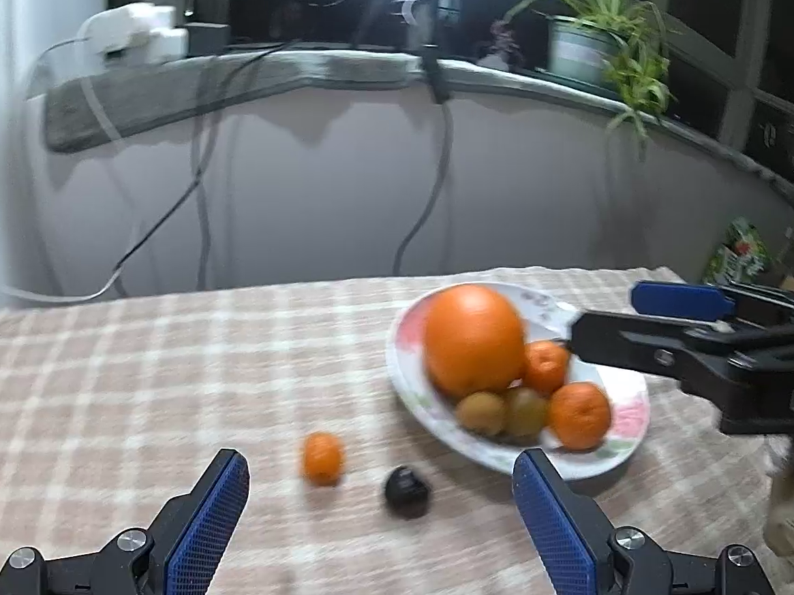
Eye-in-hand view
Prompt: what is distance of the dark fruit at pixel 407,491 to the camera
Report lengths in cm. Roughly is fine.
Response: 20 centimetres

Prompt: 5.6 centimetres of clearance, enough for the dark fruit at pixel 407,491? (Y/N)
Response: Y

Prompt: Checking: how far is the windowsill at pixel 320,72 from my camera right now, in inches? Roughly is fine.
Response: 14 inches

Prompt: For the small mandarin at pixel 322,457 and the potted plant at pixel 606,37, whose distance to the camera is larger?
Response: The potted plant

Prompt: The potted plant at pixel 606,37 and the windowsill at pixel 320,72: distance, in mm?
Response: 410 millimetres

